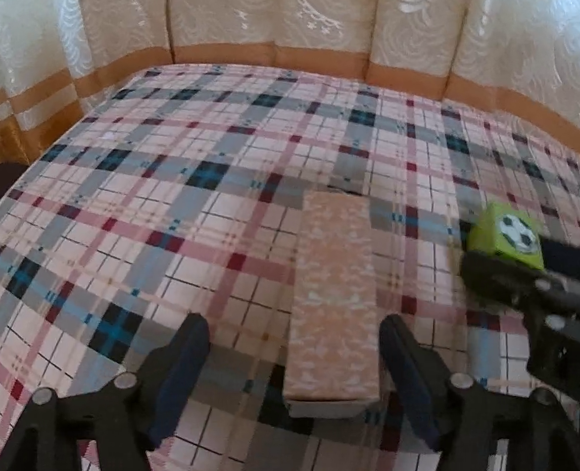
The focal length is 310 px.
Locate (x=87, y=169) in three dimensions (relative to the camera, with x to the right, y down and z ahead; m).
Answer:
(-0.151, -0.050, 0.191)

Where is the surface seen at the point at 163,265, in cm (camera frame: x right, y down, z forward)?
(-6.2, 1.4, 14.2)

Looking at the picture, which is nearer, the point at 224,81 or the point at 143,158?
the point at 143,158

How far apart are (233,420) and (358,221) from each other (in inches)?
3.65

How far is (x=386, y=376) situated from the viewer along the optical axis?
0.112 meters

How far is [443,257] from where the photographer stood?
0.494 ft

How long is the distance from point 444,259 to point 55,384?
20.4cm

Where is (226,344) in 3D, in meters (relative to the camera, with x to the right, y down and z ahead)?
(-0.026, 0.044, 0.120)

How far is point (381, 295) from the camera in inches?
5.36

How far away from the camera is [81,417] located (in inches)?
2.19

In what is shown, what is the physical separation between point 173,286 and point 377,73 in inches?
10.76

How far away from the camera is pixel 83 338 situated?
11.4 cm

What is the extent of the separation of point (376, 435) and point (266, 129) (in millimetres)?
204

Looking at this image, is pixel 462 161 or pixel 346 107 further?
pixel 346 107

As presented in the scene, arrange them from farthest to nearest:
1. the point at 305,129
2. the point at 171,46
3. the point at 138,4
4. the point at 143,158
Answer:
the point at 171,46, the point at 138,4, the point at 305,129, the point at 143,158

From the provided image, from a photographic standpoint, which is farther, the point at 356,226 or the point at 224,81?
the point at 224,81

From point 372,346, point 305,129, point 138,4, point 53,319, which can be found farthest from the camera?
point 138,4

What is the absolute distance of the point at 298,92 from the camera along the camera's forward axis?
0.868 feet

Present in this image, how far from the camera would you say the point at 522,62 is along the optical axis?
0.221m

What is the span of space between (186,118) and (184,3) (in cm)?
16.1

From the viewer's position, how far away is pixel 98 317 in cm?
12.2

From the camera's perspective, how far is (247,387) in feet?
0.356

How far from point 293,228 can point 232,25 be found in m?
0.255
